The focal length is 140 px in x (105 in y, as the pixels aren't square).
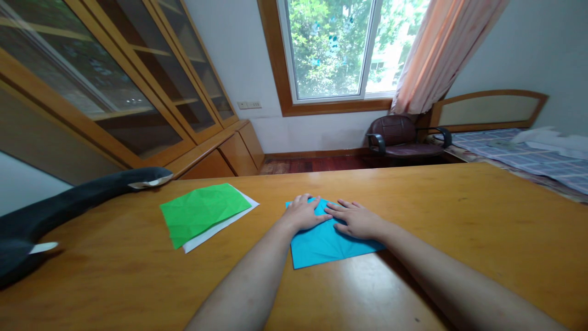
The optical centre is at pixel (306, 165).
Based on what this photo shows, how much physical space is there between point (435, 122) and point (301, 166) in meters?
1.599

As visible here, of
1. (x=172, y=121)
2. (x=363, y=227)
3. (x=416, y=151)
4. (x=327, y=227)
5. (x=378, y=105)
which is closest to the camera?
(x=363, y=227)

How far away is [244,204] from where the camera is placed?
17.75 inches

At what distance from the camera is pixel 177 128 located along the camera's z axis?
31.85 inches

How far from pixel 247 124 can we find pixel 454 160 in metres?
2.097

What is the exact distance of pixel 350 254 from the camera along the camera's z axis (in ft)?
1.017

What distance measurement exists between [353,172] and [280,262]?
1.399ft

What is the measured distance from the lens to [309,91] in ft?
15.508

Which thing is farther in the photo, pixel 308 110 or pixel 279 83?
pixel 308 110

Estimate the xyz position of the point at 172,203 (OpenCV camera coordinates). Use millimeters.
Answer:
(-436, 165, 469)

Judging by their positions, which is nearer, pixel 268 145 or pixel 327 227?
pixel 327 227

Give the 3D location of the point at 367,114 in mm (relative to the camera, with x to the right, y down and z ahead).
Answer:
(683, -744, 1587)

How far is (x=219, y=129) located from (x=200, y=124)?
0.791 meters

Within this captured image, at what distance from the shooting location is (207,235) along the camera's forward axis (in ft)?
1.218

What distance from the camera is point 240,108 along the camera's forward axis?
155.6 cm

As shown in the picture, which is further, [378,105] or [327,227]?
[378,105]

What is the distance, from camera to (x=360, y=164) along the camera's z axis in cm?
170.0

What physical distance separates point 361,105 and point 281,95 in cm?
84.1

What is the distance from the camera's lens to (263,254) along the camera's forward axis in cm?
26.7

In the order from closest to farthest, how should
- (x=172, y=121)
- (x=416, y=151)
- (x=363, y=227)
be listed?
(x=363, y=227) < (x=172, y=121) < (x=416, y=151)

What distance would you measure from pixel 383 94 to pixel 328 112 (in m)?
0.610

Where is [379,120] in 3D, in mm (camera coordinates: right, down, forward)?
(812, -649, 1584)

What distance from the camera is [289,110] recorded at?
1.558 meters
